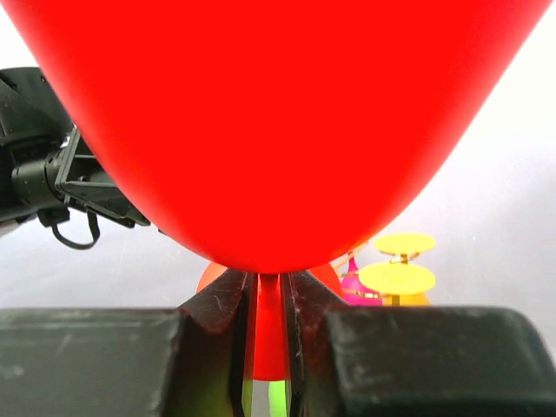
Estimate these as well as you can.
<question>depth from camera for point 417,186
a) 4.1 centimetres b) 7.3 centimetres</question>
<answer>b</answer>
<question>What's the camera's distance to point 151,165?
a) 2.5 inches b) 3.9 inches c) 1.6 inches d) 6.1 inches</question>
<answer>a</answer>
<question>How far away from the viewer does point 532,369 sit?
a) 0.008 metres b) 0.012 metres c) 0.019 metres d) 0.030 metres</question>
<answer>d</answer>
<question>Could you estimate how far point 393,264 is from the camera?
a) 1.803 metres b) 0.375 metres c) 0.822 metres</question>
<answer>b</answer>
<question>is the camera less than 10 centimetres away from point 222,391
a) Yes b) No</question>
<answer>a</answer>
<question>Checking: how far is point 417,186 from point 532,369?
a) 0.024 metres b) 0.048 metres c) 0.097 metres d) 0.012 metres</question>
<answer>b</answer>
